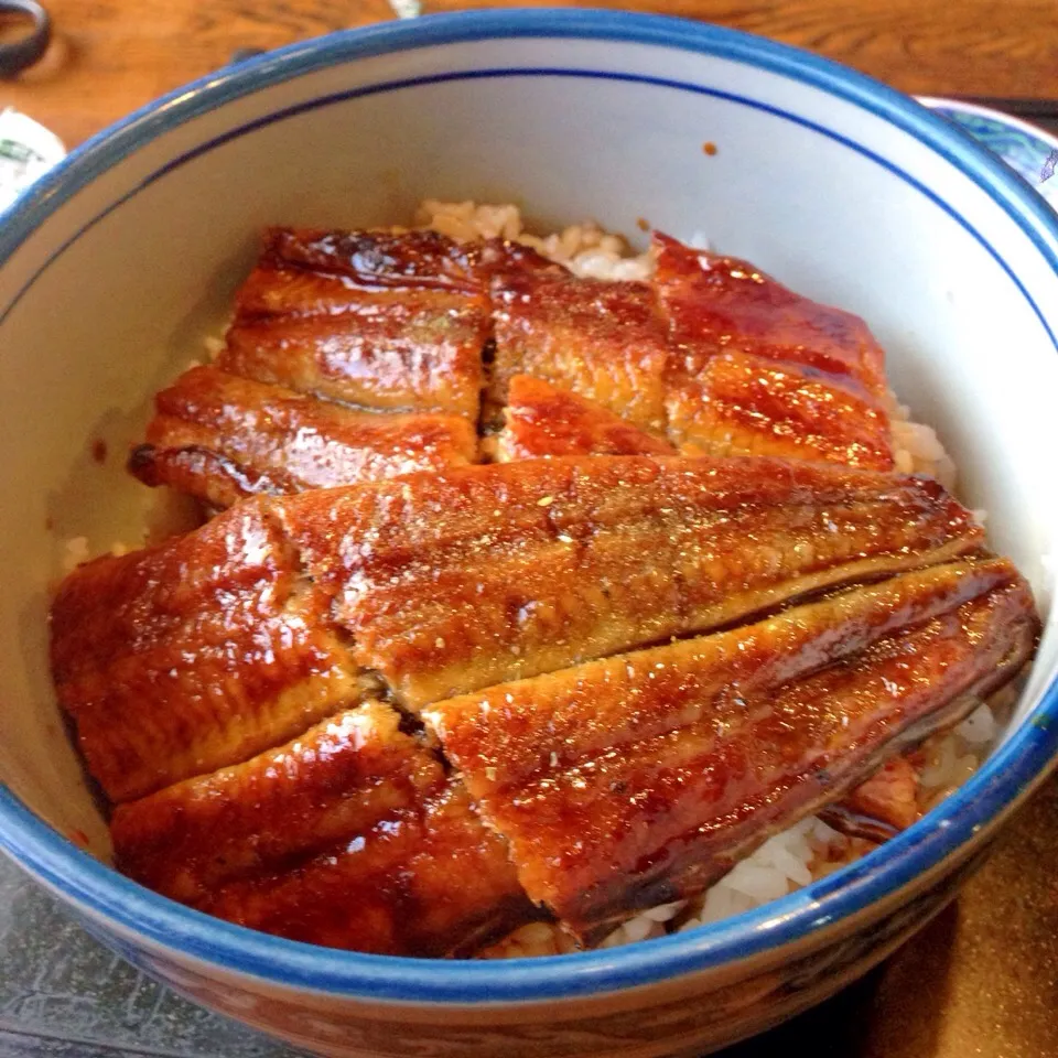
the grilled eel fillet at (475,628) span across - 7cm.
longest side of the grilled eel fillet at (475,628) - 13cm.
